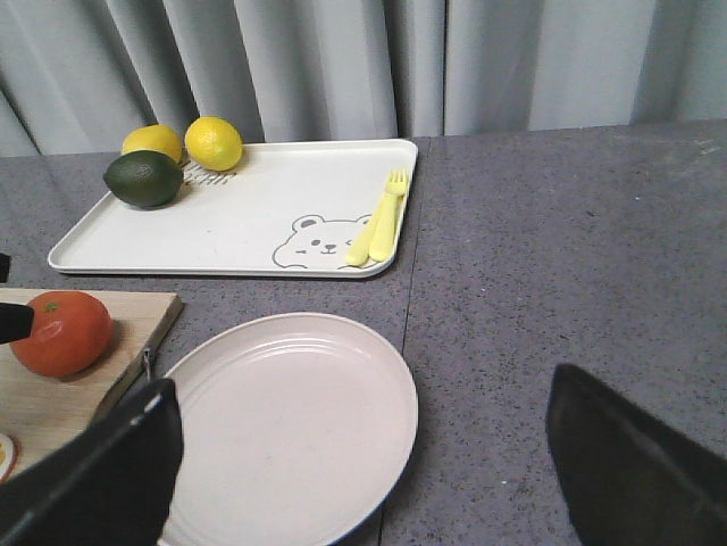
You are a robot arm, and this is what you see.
Would the gripper have to move left or right to meet the plate located at 299,400? left
Find the distance between the wooden cutting board located at 43,410 and the camera. around 42.9cm
Estimate how much forward motion is left before the fingertips draw even with the plate located at 299,400. around 25.6cm
How far is the wooden cutting board located at 43,410 displaced sideways from the gripper fingers? left: 24.5cm
